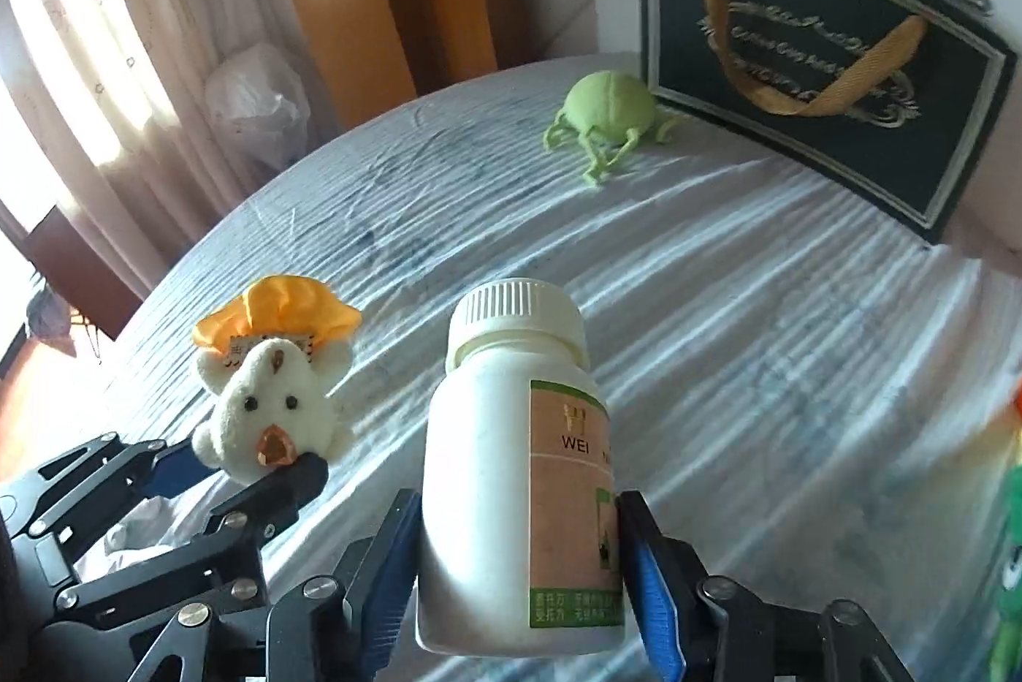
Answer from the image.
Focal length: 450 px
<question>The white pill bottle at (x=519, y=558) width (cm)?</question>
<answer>4.6 cm</answer>
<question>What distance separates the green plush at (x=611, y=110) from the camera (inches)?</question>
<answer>10.2 in</answer>
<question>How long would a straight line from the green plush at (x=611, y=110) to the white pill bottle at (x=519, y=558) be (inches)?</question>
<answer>11.2 in</answer>
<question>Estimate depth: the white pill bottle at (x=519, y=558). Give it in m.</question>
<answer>0.090 m</answer>
